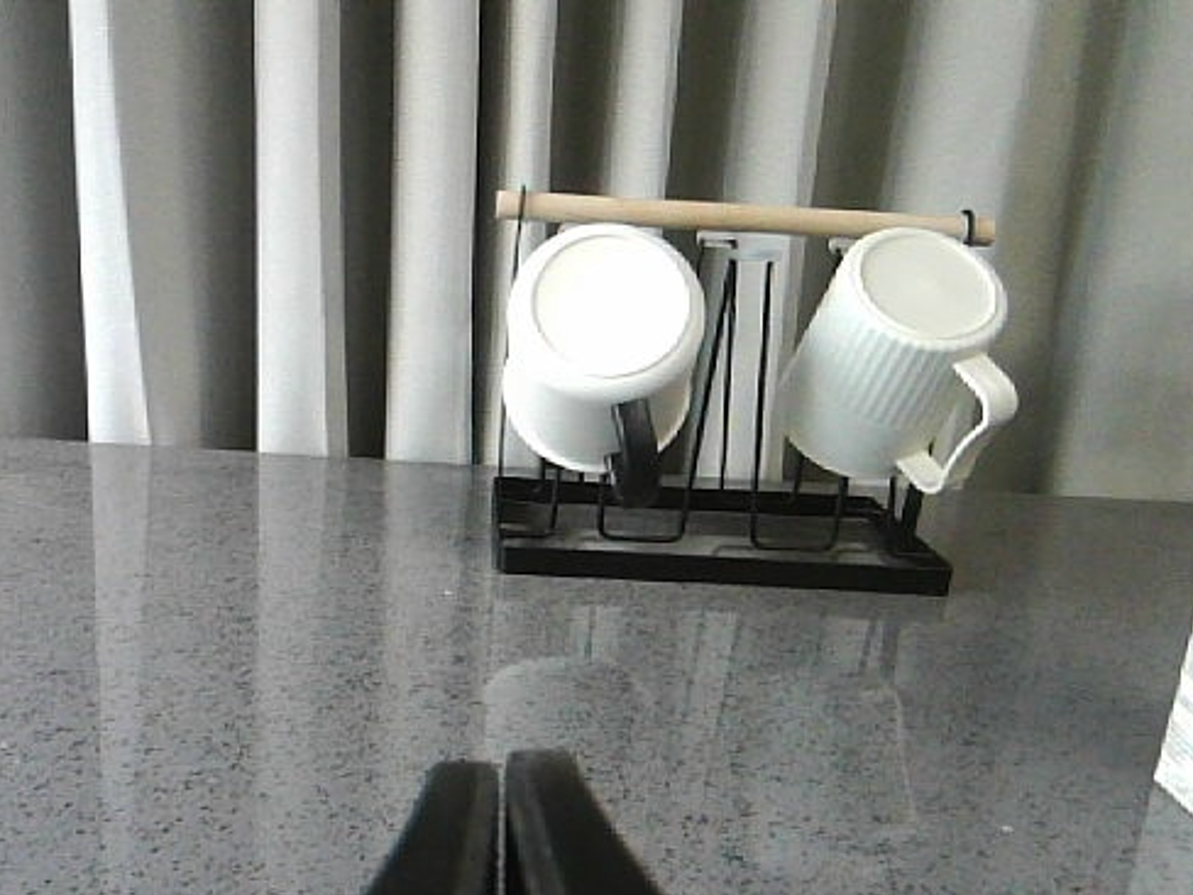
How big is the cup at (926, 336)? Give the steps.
Physical size ≈ 11.5 cm
Endpoints: (858, 475), (970, 250)
Size in the image = √((970 − 858)² + (475 − 250)²) = 251 px
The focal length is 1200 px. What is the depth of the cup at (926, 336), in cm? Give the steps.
Distance from the camera = focal length × physical size / size in the image = 1200 × 11.5 / 251 = 55.0 cm
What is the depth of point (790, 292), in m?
0.695
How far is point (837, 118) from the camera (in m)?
0.745
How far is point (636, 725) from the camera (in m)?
0.432
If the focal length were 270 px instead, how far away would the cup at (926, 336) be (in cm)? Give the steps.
Distance from the camera = focal length × physical size / size in the image = 270 × 11.5 / 251 = 12.4 cm
